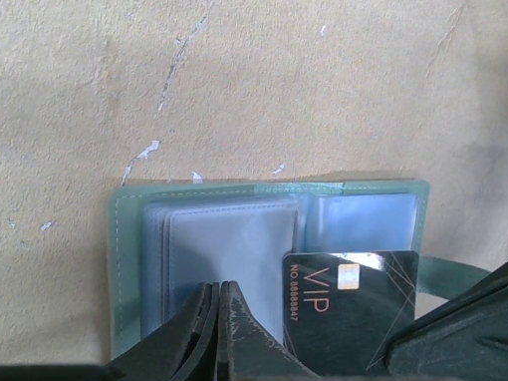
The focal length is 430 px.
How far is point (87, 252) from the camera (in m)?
0.142
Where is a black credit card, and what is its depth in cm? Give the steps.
Pixel: (351, 292)
Edges: (284, 313), (413, 313)
Size in pixels = 413 − 284 = 129 px
True size ≈ 5.2 cm
Depth = focal length × true size / size in pixels = 430 × 5.2 / 129 = 17.3 cm
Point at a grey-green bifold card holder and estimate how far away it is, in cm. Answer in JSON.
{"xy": [195, 232], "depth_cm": 14.7}
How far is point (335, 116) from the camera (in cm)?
18.5
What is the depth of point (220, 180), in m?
0.163
